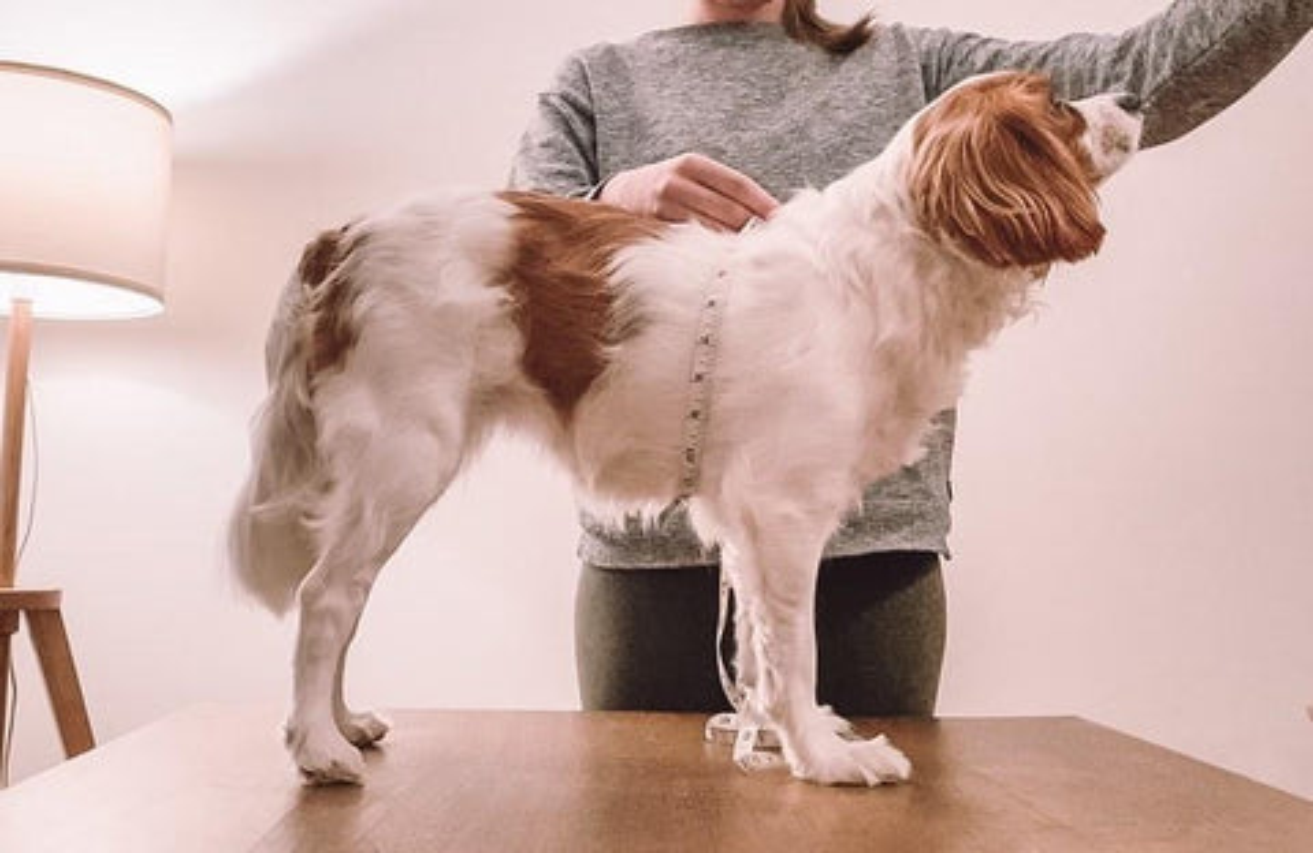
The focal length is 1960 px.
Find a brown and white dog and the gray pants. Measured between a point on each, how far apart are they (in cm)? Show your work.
Brown and white dog: pixel (625, 375), depth: about 149.6 cm
Gray pants: pixel (682, 635), depth: about 192.8 cm
Offset in the image plane: about 24.9 cm
Depth offset = 192.8 - 149.6 = 43.2 cm
Straight-line distance = sqrt(offset in the image plane^2 + depth offset^2) = sqrt(24.9^2 + 43.2^2) = 49.9 cm
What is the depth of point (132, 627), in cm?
257.6
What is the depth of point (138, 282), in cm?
229.7
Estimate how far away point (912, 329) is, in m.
1.507
